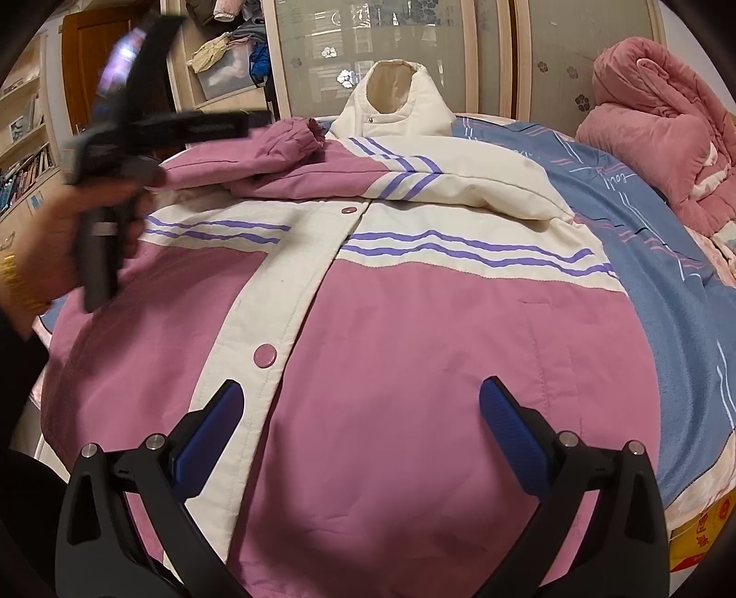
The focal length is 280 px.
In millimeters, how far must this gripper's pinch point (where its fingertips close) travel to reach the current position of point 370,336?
31

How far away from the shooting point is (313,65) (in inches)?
32.80

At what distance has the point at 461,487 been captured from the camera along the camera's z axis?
4.16 inches

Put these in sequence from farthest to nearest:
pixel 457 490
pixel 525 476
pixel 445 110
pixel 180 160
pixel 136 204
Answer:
pixel 445 110
pixel 180 160
pixel 136 204
pixel 457 490
pixel 525 476

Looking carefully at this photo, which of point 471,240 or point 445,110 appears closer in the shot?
point 471,240

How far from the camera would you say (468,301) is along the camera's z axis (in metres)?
0.159

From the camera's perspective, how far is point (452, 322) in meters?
0.151

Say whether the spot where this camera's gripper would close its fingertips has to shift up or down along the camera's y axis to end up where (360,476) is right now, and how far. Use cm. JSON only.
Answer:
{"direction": "down", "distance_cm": 4.6}

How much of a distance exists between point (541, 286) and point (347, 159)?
23.6cm

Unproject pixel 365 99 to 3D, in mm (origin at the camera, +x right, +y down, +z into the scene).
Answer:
(3, -362, 418)

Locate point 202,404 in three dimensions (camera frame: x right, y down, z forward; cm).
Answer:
(-9.7, 6.2, 14.2)

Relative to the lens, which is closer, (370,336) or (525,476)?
(525,476)

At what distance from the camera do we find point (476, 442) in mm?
115

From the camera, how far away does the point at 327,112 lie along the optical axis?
0.988m

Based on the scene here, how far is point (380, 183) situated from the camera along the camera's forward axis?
0.255m

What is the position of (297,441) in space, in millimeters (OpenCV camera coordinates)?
(-33, 71, 127)

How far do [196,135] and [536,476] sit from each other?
23.7 centimetres

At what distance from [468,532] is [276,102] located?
4.640 feet

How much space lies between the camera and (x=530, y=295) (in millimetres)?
155

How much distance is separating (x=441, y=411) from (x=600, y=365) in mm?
104

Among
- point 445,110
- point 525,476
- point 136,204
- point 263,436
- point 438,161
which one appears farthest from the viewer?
point 445,110

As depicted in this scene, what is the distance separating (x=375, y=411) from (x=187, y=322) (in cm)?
14.3

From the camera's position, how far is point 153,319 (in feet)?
0.563

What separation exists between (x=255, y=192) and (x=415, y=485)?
1.065 feet

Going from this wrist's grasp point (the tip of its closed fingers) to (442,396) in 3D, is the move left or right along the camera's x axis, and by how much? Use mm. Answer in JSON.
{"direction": "right", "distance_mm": 37}

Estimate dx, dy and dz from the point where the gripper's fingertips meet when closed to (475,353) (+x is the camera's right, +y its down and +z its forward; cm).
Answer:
(5.7, -0.9, 0.8)

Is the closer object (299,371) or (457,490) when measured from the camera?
(457,490)
